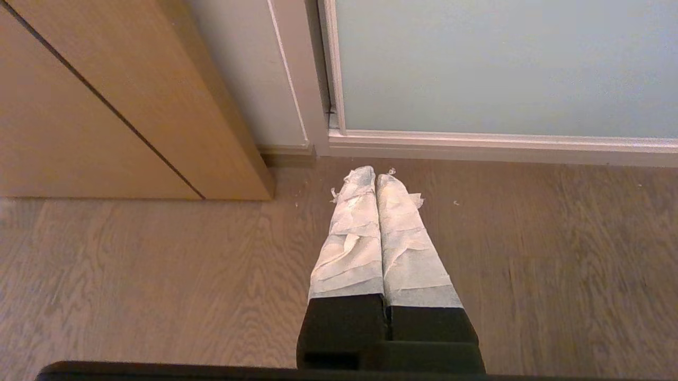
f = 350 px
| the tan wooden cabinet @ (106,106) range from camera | 49.1 cm. |
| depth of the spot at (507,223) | 75.5 cm. |
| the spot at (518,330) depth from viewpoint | 66.3 cm. |
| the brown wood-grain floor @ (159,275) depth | 75.5 cm. |
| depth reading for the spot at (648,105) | 63.7 cm. |
